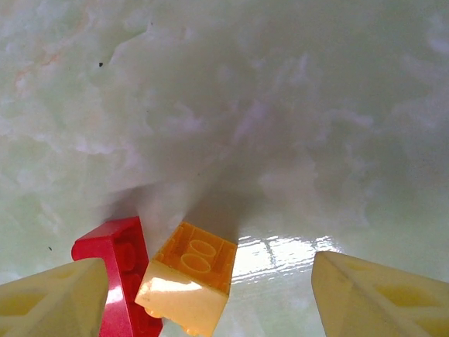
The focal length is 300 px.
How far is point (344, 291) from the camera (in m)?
0.073
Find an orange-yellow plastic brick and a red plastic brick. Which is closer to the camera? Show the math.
Orange-yellow plastic brick: at (184, 288), depth: about 11.3 cm
Red plastic brick: at (116, 242), depth: about 14.1 cm
Depths: 11.3 < 14.1
Closer: orange-yellow plastic brick
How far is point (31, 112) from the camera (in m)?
0.169
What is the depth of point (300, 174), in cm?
14.5
